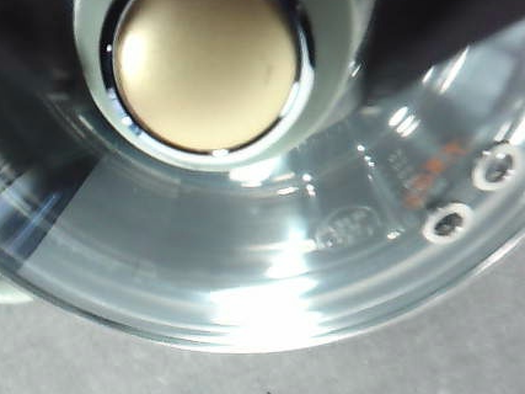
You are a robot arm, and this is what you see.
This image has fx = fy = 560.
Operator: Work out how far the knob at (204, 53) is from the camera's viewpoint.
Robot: 3 inches
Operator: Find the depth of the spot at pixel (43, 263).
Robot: 7 inches
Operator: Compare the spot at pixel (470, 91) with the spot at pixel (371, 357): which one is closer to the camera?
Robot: the spot at pixel (470, 91)
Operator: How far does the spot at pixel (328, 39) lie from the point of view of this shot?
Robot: 3 inches
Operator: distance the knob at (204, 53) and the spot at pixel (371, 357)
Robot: 14 inches
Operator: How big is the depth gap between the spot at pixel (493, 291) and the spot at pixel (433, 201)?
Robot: 8 inches
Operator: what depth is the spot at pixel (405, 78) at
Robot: 4 inches
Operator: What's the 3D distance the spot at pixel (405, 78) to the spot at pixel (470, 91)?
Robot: 4 inches
